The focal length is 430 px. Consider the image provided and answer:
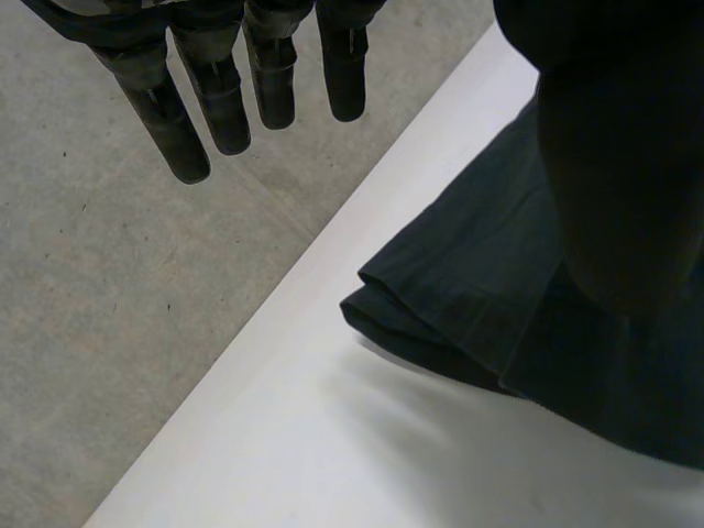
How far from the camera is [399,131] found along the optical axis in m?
0.737

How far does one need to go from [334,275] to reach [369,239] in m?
0.057

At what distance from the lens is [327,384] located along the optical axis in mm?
345

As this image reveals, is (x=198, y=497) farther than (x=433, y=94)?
No

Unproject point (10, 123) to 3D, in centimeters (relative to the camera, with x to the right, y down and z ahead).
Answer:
(-40.5, -17.1, 50.7)

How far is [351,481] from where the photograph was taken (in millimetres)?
253

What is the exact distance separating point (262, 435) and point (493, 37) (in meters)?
0.721

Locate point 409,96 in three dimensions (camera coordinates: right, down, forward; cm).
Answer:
(9.8, -29.6, 74.3)

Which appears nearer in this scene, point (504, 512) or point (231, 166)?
point (504, 512)

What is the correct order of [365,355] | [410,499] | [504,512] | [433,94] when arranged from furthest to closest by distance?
[433,94] > [365,355] > [410,499] > [504,512]

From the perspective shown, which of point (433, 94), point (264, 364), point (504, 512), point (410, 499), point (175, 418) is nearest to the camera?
point (504, 512)

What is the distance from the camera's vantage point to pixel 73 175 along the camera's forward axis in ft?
1.758

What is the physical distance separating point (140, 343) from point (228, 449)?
26.4 cm

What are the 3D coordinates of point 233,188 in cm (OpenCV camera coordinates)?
(-17.2, -11.4, 62.3)

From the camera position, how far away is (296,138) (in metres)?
0.660

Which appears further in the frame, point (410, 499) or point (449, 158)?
point (449, 158)

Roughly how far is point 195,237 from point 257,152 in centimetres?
15.4

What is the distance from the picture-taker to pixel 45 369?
0.534m

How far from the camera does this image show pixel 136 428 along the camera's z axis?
0.583m

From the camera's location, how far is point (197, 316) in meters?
0.610

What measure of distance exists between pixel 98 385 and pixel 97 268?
0.153m

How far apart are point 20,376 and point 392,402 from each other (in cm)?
50.0

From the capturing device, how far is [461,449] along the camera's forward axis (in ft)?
0.709
